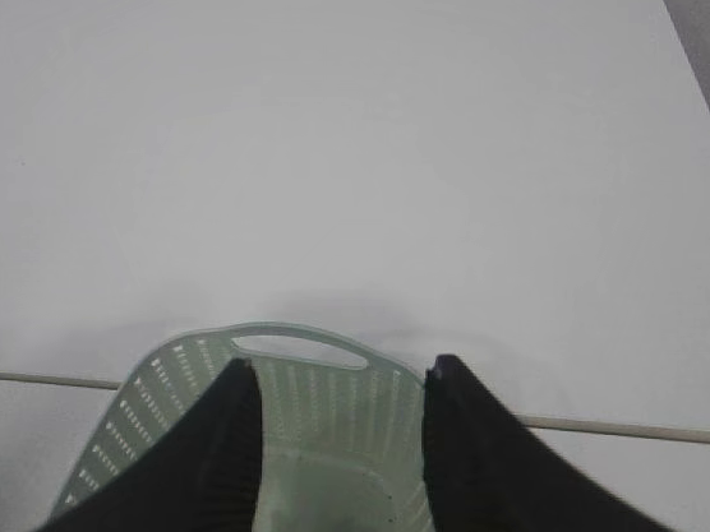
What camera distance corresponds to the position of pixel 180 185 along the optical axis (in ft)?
1.649

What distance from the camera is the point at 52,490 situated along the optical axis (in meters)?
0.354

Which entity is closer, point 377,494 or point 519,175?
point 377,494

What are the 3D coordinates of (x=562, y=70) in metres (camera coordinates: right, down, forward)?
(0.189, -0.178, 0.570)

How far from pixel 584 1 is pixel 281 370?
1.732 feet

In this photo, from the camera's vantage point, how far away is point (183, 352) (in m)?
0.313

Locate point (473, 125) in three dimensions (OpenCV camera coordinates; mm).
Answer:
(100, -119, 530)

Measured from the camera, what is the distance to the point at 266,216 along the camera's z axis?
0.477 metres

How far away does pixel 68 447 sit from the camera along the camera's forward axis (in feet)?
1.210

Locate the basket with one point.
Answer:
[299, 342]

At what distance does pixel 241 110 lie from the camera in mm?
560

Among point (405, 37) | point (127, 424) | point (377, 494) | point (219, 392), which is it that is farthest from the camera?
point (405, 37)

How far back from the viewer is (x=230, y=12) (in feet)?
2.182

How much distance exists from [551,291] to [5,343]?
1.193ft

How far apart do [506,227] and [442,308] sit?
8.6 centimetres

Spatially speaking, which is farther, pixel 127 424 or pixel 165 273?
pixel 165 273

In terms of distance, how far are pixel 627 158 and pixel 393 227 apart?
0.196 m

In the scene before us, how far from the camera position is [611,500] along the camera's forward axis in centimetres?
7.5
